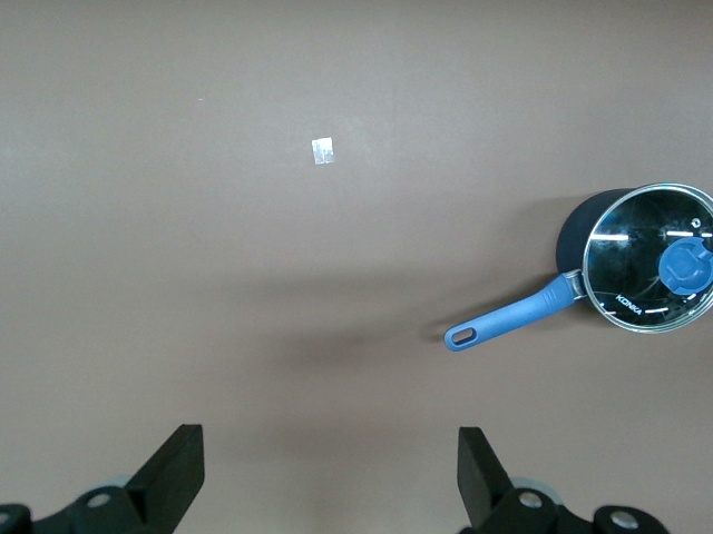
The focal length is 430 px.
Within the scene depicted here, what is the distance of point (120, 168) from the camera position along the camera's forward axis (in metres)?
0.543

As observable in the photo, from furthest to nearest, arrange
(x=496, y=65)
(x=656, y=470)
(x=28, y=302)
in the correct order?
(x=656, y=470), (x=28, y=302), (x=496, y=65)

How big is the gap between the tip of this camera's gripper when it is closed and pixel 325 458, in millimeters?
502

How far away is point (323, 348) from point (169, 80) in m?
0.390

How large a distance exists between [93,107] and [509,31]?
517 mm

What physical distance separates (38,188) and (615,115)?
2.407ft

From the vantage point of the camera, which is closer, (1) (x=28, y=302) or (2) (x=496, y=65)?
(2) (x=496, y=65)

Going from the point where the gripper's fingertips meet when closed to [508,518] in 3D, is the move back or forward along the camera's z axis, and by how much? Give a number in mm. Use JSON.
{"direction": "back", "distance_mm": 66}

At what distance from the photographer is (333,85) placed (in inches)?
20.65

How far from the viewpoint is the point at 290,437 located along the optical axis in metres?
0.613

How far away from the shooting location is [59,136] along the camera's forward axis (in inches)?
21.07

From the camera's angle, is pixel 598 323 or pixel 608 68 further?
pixel 598 323

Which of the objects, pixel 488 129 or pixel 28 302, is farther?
pixel 28 302

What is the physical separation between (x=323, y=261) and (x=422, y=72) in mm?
264

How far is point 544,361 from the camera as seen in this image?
1.941 feet

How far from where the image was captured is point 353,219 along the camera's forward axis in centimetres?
55.5

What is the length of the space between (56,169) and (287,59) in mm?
325

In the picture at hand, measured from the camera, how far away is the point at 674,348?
23.17 inches

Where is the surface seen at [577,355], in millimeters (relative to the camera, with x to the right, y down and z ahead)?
(299, 115, 590)

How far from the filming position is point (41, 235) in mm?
558

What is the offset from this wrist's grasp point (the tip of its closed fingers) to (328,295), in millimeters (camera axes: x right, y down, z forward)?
(-32, -31, 410)

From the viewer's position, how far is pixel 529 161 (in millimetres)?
541

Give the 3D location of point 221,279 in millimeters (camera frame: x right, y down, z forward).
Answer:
(-183, 11, 568)

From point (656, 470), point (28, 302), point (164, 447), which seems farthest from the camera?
point (656, 470)

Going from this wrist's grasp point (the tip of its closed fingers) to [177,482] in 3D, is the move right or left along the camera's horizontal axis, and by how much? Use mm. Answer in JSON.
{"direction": "left", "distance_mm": 45}

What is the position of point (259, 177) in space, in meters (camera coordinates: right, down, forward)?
(-0.127, -0.119, 0.545)

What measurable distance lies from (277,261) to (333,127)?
185 millimetres
